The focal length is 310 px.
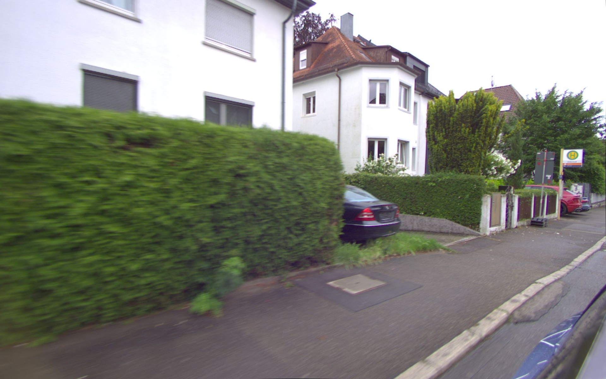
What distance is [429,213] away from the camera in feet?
36.8

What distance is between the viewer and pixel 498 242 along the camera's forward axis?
8.66 m

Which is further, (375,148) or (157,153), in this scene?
(375,148)

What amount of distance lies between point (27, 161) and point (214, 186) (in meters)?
1.56

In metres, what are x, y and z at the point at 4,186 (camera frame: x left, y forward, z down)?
(2.20, 2.34, 0.01)

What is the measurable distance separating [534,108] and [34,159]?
32617mm

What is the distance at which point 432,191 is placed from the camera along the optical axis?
36.2 ft

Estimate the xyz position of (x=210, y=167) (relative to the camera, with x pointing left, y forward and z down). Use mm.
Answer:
(949, 3356, -191)

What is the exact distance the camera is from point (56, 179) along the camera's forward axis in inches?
100

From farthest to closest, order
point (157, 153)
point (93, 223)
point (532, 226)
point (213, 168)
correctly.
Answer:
1. point (532, 226)
2. point (213, 168)
3. point (157, 153)
4. point (93, 223)

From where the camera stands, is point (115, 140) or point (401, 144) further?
point (401, 144)

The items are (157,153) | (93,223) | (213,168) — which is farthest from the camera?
(213,168)

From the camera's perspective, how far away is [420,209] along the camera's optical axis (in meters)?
11.4

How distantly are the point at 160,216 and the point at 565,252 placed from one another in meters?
8.98

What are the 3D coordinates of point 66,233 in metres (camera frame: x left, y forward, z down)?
(1.92, 2.59, 0.38)

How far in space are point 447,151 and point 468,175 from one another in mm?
1084

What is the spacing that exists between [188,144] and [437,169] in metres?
10.5

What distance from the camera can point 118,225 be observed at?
280cm

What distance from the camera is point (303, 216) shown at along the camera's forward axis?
15.0ft

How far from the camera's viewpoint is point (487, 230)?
32.4ft

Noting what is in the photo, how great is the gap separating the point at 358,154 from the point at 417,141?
6.97 metres

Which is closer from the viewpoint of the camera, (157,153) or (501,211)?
(157,153)

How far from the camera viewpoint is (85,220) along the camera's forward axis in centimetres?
265
